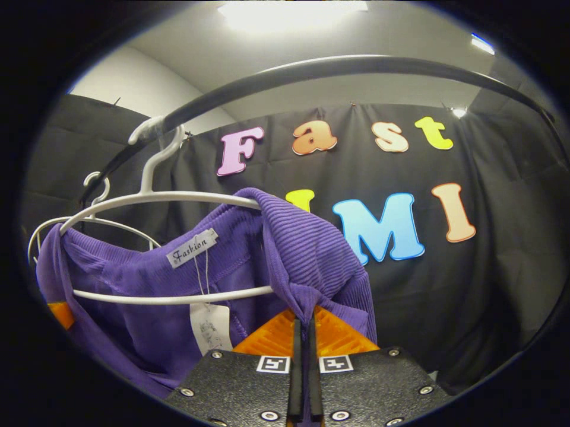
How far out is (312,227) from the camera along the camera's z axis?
146 mm

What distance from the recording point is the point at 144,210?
80.7 centimetres

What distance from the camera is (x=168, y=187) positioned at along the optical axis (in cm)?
96.1

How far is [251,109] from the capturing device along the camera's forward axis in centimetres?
253.3

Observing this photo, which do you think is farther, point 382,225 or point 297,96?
point 297,96

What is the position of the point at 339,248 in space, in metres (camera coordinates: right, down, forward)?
(0.044, 0.032, 0.147)

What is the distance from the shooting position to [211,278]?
14.9 cm

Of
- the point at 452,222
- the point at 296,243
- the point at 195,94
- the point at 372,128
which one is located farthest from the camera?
the point at 195,94

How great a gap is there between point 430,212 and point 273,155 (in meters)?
0.792

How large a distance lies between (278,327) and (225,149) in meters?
1.079

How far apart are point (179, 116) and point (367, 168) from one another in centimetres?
79.4

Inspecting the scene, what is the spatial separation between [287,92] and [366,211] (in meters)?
2.456

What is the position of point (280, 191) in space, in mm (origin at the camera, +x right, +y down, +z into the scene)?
(-21, -114, 850)

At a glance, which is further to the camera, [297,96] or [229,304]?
[297,96]

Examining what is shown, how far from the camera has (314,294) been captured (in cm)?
12.4

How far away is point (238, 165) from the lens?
3.103ft

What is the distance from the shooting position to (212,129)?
3.558 feet

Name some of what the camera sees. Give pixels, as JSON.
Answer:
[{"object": "rail", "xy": [339, 64]}]
